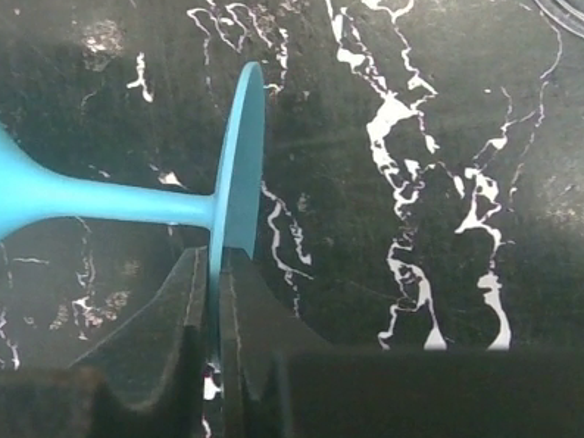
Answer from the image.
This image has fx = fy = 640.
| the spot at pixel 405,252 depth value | 199 millimeters |
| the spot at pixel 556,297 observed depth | 191 millimeters |
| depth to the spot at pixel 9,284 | 238 millimeters |
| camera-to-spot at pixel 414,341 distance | 204 millimeters |
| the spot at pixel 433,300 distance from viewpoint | 199 millimeters |
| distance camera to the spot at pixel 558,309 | 191 millimeters |
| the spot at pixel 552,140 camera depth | 182 millimeters |
